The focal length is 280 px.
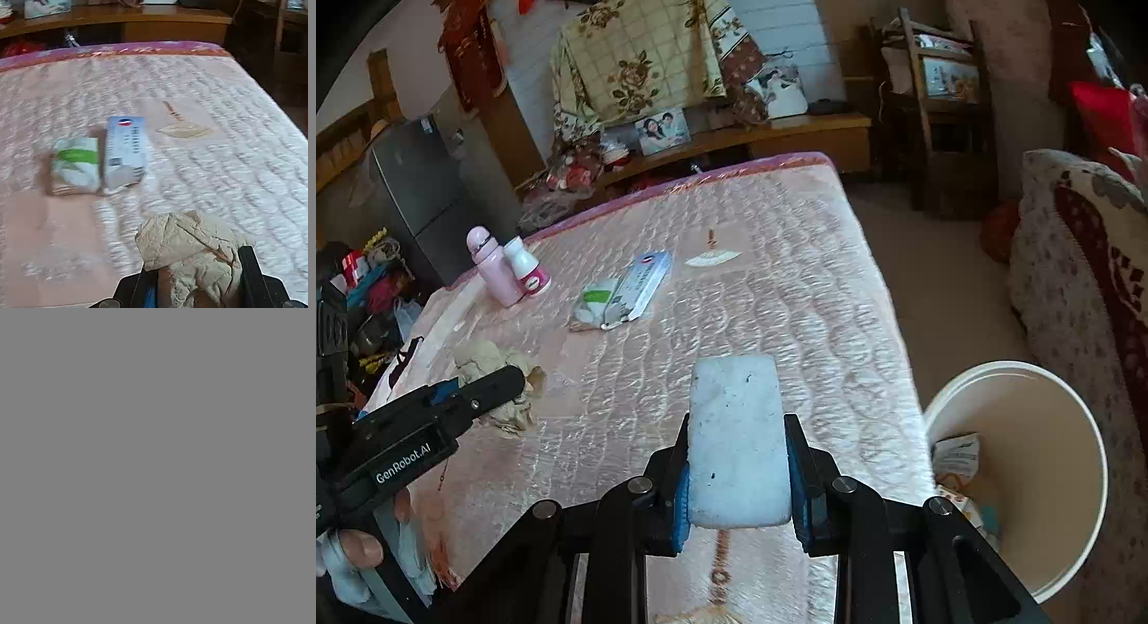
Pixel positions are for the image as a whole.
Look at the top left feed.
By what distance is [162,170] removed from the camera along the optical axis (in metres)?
0.314

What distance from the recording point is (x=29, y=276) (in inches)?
8.23

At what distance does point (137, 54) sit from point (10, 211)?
461 mm

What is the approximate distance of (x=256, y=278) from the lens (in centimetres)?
8.2

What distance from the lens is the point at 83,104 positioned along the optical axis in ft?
1.421

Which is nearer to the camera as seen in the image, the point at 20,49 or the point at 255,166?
the point at 255,166

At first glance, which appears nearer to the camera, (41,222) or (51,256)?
(51,256)

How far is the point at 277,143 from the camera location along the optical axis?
14.32 inches

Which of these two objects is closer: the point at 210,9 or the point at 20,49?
the point at 20,49

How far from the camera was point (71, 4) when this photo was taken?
1.319 m

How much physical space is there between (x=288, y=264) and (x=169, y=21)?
1.319 m

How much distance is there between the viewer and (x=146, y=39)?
1334 mm

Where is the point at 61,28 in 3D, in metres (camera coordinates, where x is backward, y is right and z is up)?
(-1.309, -0.497, 0.651)

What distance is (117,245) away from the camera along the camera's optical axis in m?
0.238

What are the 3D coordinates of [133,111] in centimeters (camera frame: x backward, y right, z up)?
(-41.4, -3.2, 6.2)

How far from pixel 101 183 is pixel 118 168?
0.023m

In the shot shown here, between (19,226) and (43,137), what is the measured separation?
0.148 meters
